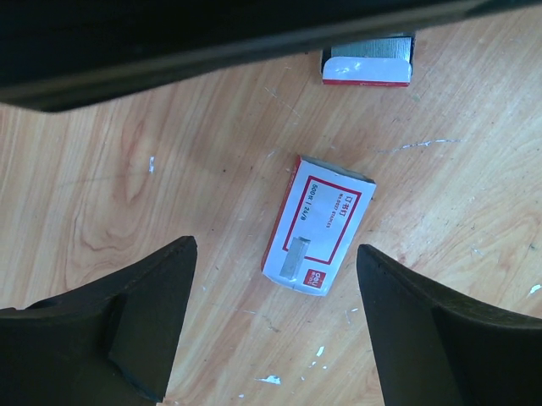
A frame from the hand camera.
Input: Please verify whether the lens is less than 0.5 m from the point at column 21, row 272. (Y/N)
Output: Y
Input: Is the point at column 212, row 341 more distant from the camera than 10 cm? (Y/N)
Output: Y
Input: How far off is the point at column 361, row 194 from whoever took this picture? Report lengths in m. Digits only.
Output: 0.16
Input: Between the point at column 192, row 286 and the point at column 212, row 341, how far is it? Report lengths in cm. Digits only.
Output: 4
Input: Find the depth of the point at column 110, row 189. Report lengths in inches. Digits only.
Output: 7
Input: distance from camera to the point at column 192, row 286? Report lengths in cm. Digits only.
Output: 20
